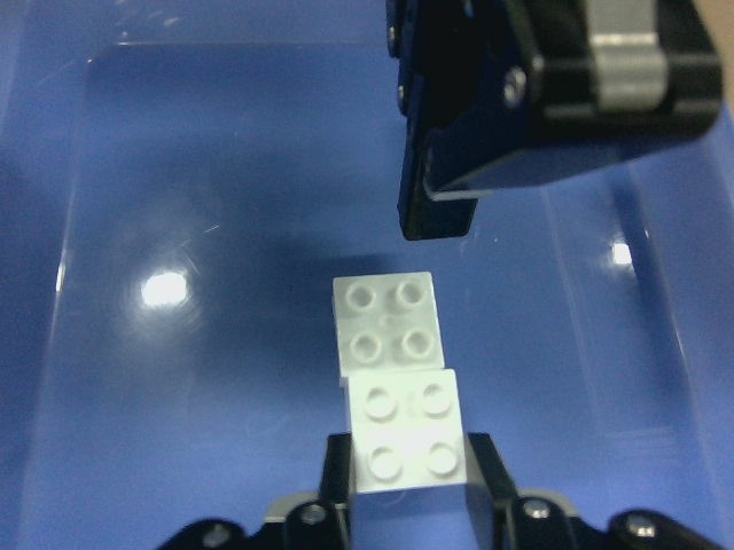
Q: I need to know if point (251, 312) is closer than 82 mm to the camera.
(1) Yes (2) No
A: 2
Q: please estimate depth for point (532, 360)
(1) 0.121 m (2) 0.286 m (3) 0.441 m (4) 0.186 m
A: 4
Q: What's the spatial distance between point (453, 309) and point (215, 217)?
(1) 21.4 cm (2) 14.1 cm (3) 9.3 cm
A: 3
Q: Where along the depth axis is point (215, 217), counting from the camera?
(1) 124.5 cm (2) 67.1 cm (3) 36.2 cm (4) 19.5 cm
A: 4
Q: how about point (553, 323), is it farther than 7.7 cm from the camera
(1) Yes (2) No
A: 1
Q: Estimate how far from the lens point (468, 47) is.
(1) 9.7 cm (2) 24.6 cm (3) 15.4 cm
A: 1
